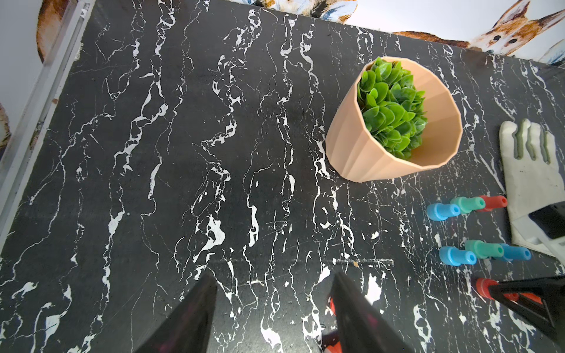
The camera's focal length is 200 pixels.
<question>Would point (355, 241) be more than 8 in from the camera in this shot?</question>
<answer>yep</answer>
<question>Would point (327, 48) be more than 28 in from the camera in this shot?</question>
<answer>nope</answer>
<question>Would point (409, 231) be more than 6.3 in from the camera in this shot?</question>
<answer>yep</answer>
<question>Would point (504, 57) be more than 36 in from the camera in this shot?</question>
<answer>nope</answer>
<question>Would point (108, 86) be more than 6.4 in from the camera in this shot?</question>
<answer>yep</answer>
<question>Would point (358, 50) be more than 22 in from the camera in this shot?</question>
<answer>nope</answer>
